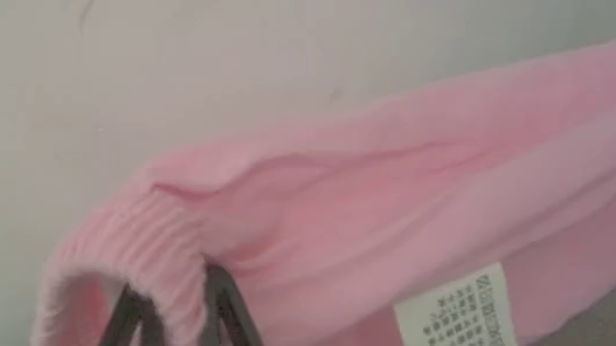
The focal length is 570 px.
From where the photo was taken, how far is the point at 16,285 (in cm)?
32.7

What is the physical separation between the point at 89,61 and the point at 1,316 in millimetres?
176

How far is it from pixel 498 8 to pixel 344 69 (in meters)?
0.124

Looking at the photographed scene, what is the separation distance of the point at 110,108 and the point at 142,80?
0.023 m

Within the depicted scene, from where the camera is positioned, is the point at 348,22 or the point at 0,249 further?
the point at 348,22

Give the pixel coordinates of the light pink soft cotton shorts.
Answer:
(507, 145)

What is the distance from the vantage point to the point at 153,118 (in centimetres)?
32.0

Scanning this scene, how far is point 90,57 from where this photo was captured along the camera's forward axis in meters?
0.281

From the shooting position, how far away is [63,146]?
0.297 metres

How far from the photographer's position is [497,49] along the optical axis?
452 millimetres

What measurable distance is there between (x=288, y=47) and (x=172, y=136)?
85 mm

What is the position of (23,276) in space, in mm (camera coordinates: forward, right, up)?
(326, -174, -62)

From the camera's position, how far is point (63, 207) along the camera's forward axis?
31.5cm

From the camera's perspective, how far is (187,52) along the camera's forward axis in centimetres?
31.1

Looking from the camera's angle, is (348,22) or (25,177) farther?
(348,22)

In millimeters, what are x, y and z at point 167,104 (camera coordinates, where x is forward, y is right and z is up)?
(321, -79, 39)

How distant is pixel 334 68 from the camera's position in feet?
1.231
